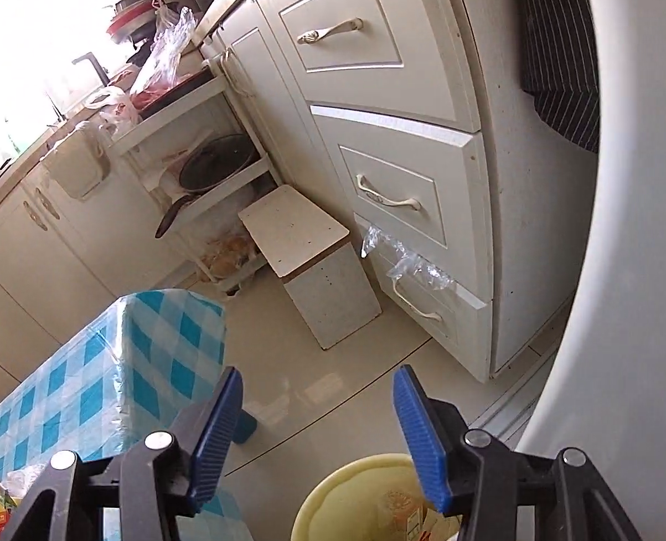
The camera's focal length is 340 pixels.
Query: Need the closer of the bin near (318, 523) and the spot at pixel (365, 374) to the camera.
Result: the bin near (318, 523)
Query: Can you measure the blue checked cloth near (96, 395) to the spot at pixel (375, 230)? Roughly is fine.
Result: 19 inches
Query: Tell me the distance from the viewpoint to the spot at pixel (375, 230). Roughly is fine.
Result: 22 inches
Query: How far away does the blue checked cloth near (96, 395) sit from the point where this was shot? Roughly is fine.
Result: 13 inches
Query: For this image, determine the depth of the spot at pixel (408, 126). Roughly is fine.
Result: 13 inches
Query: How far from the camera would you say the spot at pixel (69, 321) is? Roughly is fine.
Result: 41 inches
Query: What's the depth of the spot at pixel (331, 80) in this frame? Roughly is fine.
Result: 15 inches
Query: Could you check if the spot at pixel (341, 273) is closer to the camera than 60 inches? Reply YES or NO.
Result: YES
